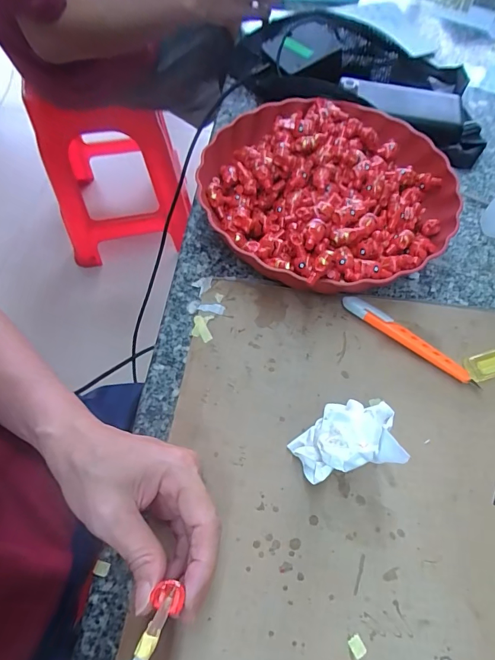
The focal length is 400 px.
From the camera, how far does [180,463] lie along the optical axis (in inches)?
9.18

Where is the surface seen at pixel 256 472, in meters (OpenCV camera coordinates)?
(0.008, 0.105, 0.290)

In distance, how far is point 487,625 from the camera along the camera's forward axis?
0.779 feet

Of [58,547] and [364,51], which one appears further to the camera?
[364,51]

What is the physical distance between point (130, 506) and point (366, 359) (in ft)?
0.69

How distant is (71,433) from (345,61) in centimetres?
59.8

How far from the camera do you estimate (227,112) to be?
0.52m

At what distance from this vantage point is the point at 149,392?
12.98 inches

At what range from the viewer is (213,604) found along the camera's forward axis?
248mm

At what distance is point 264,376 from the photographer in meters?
0.33

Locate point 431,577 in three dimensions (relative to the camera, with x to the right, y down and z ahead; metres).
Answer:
(0.123, 0.165, 0.252)

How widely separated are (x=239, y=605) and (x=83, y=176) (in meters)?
1.46

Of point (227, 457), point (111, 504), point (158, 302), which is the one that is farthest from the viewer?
point (158, 302)

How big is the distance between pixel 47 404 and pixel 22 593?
0.18 metres

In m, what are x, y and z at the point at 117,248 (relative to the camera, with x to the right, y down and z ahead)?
(-0.451, -0.281, 1.472)

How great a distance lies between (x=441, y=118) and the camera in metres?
0.48

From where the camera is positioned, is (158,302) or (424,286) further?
(158,302)

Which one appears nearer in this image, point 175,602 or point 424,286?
point 175,602

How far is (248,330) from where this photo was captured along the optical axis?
0.35 m

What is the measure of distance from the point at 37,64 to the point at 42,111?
0.852ft

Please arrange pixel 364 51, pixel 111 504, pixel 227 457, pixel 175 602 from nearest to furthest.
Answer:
pixel 175 602
pixel 111 504
pixel 227 457
pixel 364 51

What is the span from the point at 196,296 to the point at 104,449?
0.568 ft

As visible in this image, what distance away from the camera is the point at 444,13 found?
67.4cm
